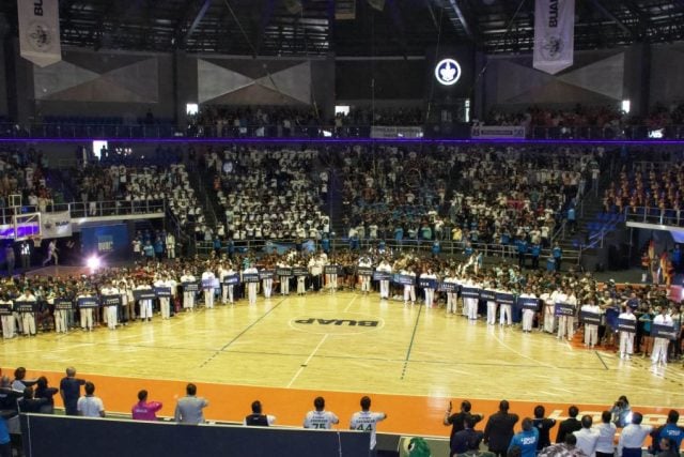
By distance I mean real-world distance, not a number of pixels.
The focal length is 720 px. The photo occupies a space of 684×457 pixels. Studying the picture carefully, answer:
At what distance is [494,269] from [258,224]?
1333 centimetres

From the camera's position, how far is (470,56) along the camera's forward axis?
143 ft

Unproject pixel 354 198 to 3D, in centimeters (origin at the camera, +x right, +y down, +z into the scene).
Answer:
(65, -159, 3834)

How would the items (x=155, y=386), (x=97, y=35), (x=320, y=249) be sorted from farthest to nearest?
1. (x=97, y=35)
2. (x=320, y=249)
3. (x=155, y=386)

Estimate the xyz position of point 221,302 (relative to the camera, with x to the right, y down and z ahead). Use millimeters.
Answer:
(-4631, 2840, 27734)

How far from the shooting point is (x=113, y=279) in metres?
24.3

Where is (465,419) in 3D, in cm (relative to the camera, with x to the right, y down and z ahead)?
(180, 277, 1050)

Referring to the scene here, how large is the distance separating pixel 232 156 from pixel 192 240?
7.24m

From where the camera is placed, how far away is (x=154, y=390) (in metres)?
17.1

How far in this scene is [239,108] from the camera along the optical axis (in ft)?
150

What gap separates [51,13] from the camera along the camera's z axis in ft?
92.6

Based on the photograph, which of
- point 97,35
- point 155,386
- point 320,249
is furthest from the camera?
point 97,35

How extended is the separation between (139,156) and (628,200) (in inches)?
1039

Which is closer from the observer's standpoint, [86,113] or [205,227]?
[205,227]

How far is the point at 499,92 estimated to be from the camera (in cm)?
4506

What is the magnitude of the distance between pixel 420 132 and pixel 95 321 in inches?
872

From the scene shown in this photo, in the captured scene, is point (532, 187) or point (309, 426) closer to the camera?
point (309, 426)

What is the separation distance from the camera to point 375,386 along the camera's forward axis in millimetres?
17594

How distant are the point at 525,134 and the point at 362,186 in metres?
9.04

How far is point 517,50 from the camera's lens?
44.1 m

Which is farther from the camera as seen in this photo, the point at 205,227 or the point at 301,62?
the point at 301,62

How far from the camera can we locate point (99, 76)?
4269cm

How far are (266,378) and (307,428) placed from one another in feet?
26.3
